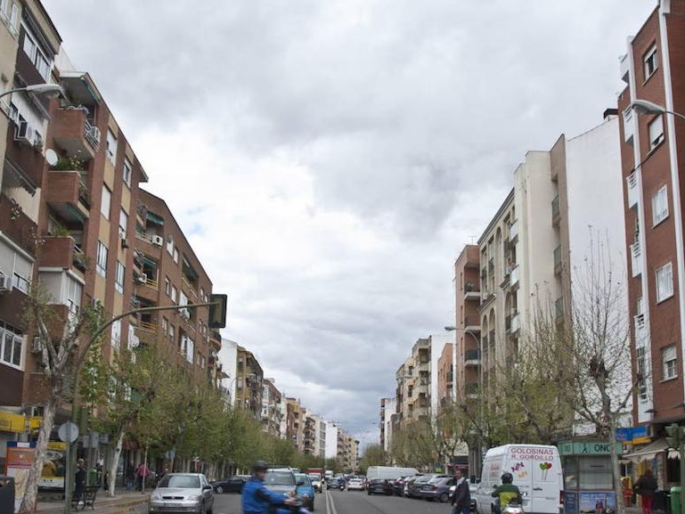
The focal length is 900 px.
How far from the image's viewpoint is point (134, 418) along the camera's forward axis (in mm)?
41774

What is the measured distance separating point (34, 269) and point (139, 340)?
723 inches

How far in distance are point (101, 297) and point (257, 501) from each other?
114ft

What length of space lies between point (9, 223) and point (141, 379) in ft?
38.3

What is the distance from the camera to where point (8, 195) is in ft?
114

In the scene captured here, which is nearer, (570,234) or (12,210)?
(12,210)

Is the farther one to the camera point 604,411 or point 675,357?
point 675,357

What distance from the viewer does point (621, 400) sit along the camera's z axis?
140ft

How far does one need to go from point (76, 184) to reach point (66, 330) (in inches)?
477

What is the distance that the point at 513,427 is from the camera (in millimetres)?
39939

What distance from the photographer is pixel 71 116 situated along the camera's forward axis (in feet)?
133

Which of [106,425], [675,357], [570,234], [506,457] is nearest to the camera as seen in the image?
[506,457]

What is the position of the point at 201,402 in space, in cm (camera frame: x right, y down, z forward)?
(-862, 889, 5492)

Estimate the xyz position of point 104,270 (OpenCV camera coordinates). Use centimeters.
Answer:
(-1236, 70, 4670)

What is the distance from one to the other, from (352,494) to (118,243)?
2662 centimetres

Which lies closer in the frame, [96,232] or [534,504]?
[534,504]

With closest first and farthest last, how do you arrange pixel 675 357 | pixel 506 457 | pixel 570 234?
pixel 506 457 < pixel 675 357 < pixel 570 234

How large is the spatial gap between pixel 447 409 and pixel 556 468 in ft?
142

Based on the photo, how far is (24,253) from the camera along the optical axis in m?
34.8

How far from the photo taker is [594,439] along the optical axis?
33221 millimetres

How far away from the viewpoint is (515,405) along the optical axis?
1498 inches

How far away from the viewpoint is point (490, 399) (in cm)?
4782

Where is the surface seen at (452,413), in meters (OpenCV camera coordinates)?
(8.06, 11.54, 66.23)
